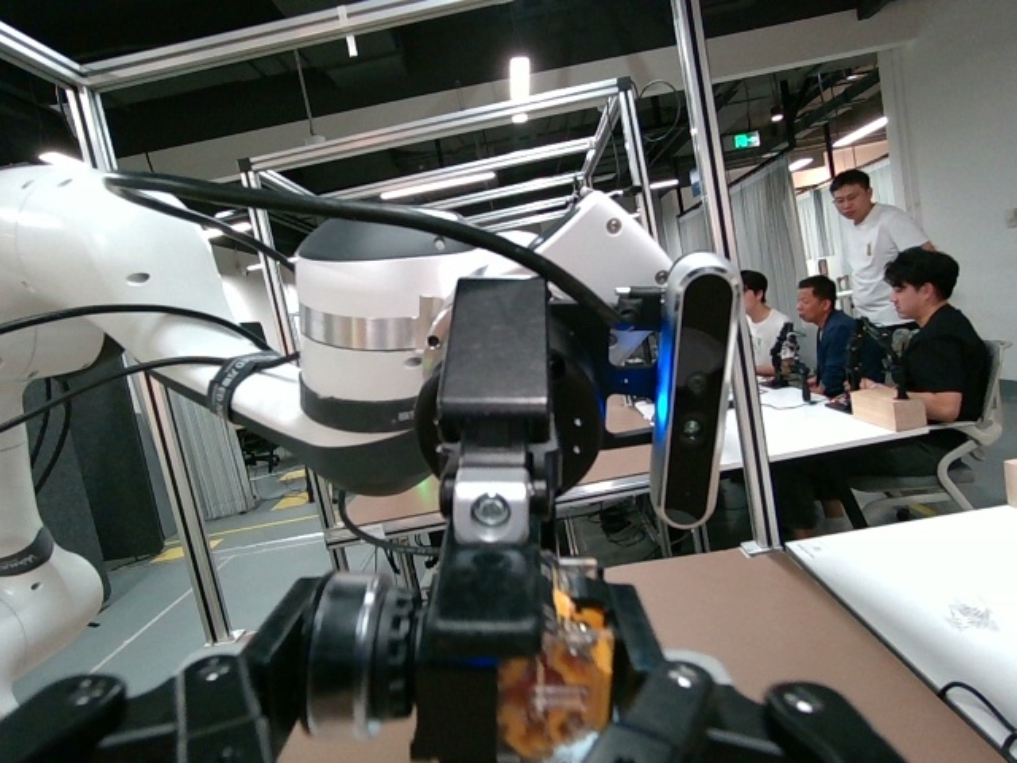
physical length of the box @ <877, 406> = 0.24 m
